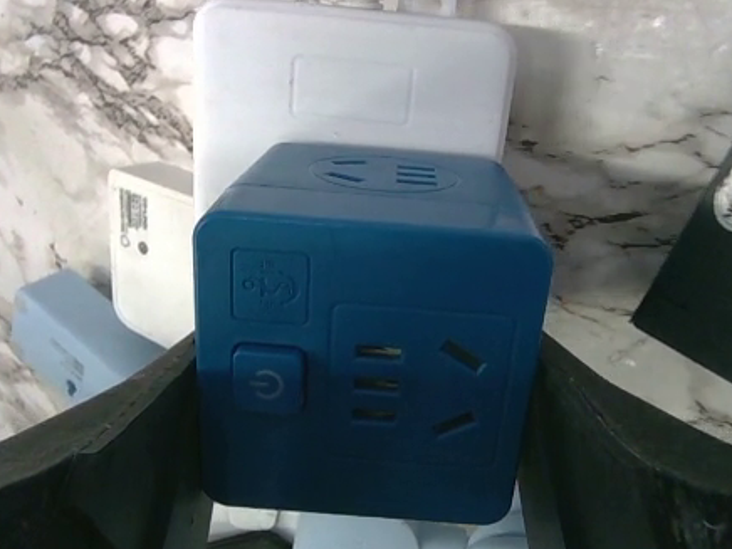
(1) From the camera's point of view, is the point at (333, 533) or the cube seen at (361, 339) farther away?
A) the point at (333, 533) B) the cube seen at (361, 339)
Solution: A
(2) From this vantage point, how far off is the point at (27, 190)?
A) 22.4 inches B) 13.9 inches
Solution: B
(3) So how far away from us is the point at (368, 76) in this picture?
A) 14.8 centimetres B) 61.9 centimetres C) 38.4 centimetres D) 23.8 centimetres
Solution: A
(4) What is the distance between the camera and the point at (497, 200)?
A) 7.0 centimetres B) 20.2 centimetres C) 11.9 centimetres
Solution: C
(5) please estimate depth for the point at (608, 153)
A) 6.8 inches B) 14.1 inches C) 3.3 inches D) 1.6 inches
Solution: A
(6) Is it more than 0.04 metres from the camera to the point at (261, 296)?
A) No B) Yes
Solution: B
